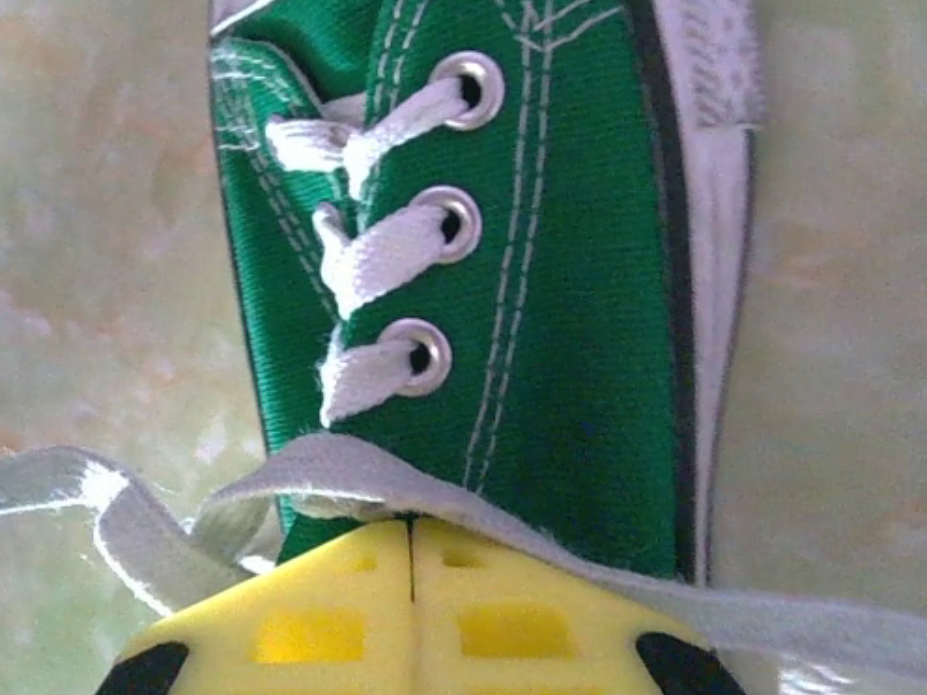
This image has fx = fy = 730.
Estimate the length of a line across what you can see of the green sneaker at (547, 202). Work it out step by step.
Physical size ≈ 8.4 cm
Edges: (225, 202), (746, 202)
Apparent size = 746 - 225 = 521 px
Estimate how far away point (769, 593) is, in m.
0.11
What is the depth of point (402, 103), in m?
0.09
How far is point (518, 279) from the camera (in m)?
0.09
